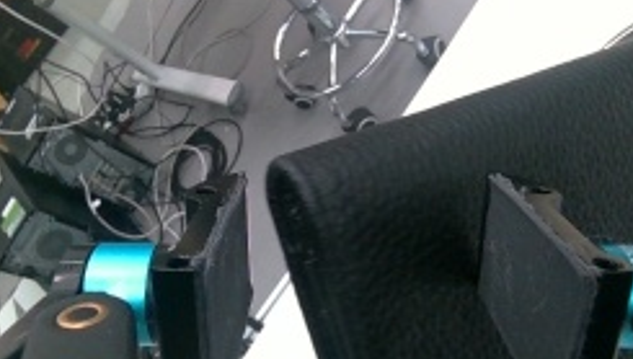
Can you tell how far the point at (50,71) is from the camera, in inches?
Roughly 91 inches.

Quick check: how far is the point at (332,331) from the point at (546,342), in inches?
Roughly 2 inches.

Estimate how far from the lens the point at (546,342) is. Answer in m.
Roughly 0.08 metres.

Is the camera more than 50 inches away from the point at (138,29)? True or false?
True.

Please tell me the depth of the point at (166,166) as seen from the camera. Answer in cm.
Roughly 158 centimetres.

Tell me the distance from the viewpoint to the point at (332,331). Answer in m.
Roughly 0.12 metres.

